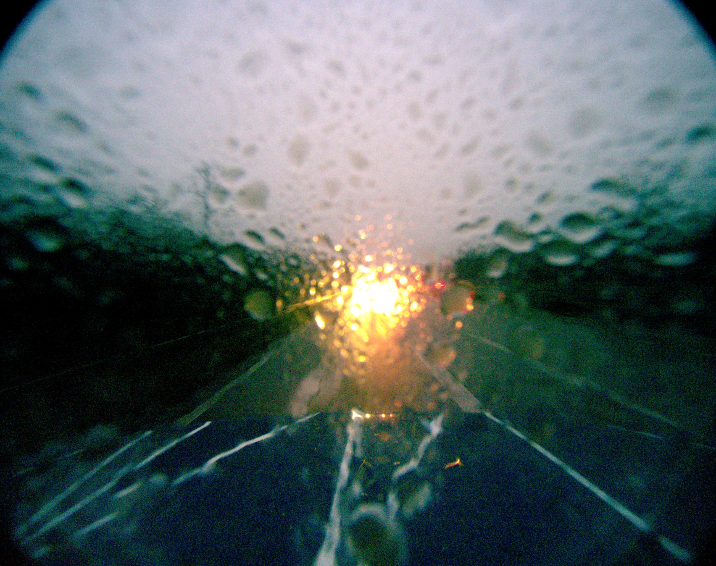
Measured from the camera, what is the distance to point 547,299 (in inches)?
523

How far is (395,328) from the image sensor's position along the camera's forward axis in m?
9.69

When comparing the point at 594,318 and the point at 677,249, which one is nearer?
the point at 594,318

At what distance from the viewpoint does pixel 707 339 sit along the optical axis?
638cm

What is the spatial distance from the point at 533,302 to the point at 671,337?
901cm

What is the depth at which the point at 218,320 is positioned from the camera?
52.9 feet

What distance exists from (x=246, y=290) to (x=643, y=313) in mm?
24417

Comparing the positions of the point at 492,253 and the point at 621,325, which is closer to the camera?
the point at 621,325

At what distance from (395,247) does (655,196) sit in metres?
55.2

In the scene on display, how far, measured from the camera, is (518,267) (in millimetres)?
52665

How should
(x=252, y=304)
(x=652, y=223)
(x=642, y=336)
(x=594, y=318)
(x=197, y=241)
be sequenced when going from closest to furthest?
(x=642, y=336) → (x=594, y=318) → (x=197, y=241) → (x=252, y=304) → (x=652, y=223)

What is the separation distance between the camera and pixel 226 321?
17.0 metres

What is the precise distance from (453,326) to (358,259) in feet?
24.0

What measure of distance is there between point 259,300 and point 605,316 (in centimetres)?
2263

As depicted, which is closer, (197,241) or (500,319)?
(500,319)

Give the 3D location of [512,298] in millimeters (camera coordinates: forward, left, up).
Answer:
(16209, -9879, -805)

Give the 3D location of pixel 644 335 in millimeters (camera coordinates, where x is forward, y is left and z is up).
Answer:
(6488, -7353, -1287)

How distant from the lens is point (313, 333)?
29.7 ft

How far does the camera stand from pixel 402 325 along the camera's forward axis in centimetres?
1014

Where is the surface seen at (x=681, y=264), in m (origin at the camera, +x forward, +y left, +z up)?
(27.62, -35.32, 2.37)

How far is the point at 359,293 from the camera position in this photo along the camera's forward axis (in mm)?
39252

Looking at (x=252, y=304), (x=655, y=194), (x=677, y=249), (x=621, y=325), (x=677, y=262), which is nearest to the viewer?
(x=621, y=325)

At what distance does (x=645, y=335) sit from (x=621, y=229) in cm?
5370
